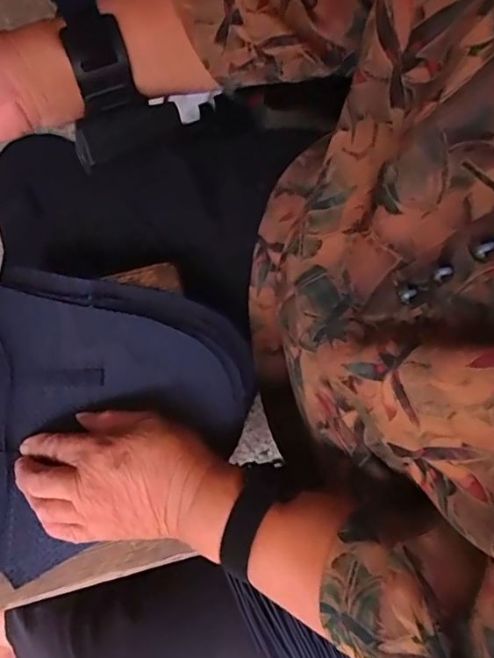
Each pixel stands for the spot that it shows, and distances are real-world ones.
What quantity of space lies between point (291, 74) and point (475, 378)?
25.9cm

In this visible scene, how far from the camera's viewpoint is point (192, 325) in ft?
1.382

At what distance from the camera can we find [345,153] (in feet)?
1.026

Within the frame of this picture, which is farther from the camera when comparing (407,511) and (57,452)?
(57,452)

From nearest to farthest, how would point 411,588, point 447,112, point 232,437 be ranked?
point 447,112
point 411,588
point 232,437

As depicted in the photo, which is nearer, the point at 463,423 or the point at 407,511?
the point at 463,423

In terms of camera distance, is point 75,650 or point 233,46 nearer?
point 233,46

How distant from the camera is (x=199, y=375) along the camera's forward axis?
406 mm

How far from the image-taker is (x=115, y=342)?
40.5 centimetres

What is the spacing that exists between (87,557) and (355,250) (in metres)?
0.291

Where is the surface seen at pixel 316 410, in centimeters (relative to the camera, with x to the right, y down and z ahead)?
(4.7, 5.7, 37.2)

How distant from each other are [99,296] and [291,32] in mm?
236

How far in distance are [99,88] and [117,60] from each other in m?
0.021

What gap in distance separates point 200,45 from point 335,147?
0.109 m

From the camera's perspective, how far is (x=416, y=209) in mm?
254

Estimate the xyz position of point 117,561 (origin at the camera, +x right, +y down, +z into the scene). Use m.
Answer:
(-0.098, 0.174, 0.385)

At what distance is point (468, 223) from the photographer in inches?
9.13

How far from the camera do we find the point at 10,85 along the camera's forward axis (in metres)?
0.319

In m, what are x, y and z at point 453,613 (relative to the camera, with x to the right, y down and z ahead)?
(0.097, 0.136, 0.259)

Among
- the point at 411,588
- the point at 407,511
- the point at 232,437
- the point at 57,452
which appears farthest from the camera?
the point at 232,437

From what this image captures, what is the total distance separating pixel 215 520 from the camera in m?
0.335

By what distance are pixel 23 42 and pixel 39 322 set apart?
0.199 meters

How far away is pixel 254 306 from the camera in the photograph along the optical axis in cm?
47.3
